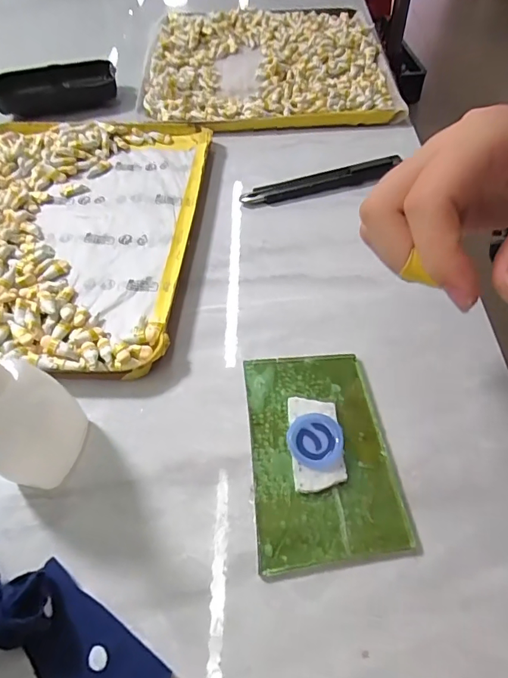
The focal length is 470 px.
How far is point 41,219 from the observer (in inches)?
13.51

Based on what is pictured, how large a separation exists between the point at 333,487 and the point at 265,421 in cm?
4.7

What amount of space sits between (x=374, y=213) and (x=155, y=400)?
153 mm

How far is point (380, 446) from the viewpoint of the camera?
9.21 inches

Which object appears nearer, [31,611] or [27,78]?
[31,611]

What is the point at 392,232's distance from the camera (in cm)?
17.5

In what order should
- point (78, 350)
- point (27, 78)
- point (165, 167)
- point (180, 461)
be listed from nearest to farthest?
point (180, 461)
point (78, 350)
point (165, 167)
point (27, 78)

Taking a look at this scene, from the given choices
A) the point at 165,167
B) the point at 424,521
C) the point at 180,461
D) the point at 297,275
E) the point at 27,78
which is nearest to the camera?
the point at 424,521

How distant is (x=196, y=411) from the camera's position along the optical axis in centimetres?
25.4

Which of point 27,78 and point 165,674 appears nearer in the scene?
point 165,674

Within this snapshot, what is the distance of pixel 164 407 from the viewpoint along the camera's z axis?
0.256 m

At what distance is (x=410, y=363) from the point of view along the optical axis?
10.27 inches

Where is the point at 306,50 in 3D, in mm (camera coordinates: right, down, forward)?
(53, -293, 452)

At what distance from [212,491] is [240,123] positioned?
0.308 metres

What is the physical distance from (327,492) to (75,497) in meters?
0.119

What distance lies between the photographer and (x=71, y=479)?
0.238 metres

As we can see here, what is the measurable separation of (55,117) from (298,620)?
0.451m

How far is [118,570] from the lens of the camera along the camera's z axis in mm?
213

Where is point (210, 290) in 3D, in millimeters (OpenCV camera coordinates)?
(-28, -32, 301)

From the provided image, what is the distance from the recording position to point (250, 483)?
0.230 metres

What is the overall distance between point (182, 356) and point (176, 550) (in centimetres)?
10.2

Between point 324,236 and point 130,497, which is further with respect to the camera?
point 324,236

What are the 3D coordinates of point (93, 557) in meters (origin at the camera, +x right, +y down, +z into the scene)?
(-0.070, 0.095, 0.216)
